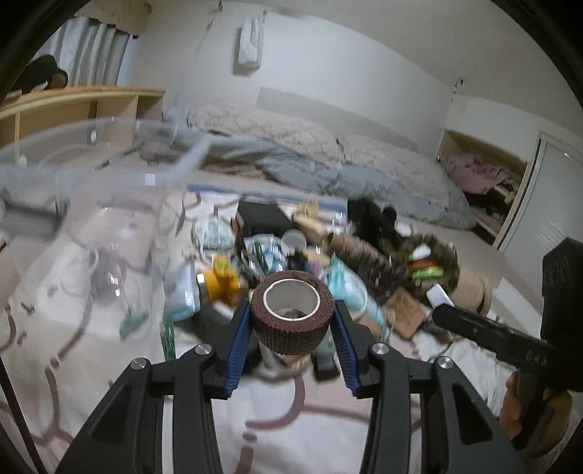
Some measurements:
How far is the surface at [430, 222] from me, looking through this camera, in centimetres? Round it. Number only.
Answer:
98
Out of the surface at [272, 125] and the surface at [427, 339], which one is the farther away?
Answer:
surface at [272, 125]
Which is closer to where the photo was taken from, the surface at [163, 303] or the surface at [319, 109]?
Answer:
surface at [163, 303]
Nearer to camera: the surface at [151, 319], or the surface at [466, 238]?
Answer:
surface at [151, 319]
